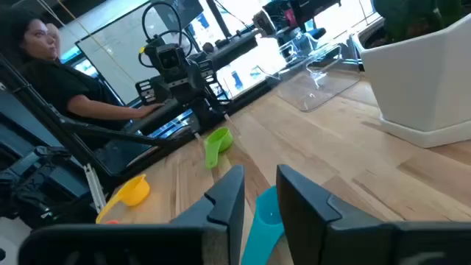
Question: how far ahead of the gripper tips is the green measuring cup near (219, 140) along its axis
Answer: Around 402 millimetres forward.

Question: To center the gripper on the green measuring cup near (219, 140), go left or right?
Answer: Left, I think.

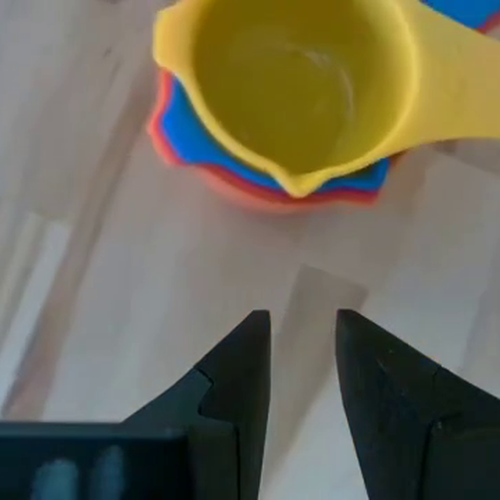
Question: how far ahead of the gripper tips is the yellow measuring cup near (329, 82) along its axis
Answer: Around 80 millimetres forward.

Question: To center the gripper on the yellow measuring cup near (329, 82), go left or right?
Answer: Right, I think.

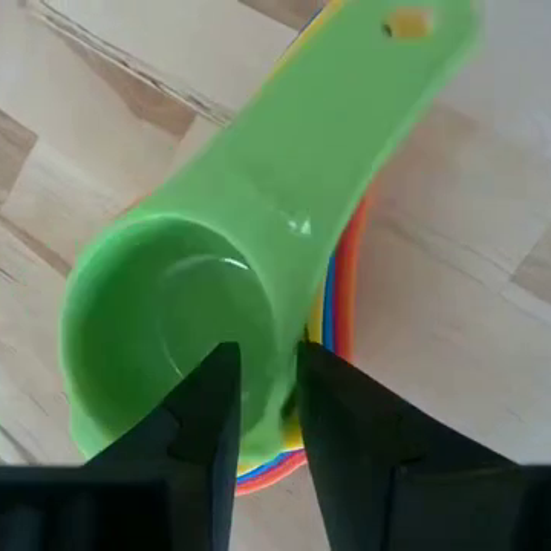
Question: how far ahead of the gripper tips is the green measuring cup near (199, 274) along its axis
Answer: Around 37 millimetres forward.

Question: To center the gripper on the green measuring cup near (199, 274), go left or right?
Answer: Left, I think.

